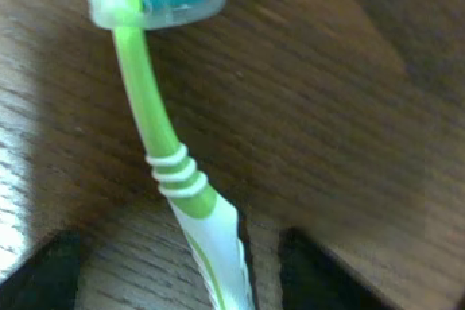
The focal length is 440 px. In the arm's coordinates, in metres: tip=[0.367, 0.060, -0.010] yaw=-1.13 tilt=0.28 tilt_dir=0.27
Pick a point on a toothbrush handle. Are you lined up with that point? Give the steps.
Toothbrush handle: at (212, 231)
Where the gripper would land: (164, 244)
Offset right in the picture ≈ 0.009 m
Offset up in the picture ≈ 0.008 m
Picture right, in the arm's axes = (cos(yaw), sin(yaw)) = (cos(-1.13), sin(-1.13)) = (0.427, -0.904)
Picture up, in the arm's axes = (-sin(yaw), cos(yaw)) = (0.904, 0.427)
Move = offset right · picture right + offset up · picture up = 0.009 · (0.427, -0.904) + 0.008 · (0.904, 0.427) = (0.011, -0.005) m
Goal = tip + move = (0.367, 0.060) + (0.011, -0.005) = (0.378, 0.055) m
Distance to move = √(0.011² + (-0.005)²) = 0.012 m
Lined up (within 0.02 m)? 0.012 < 0.02, so yes
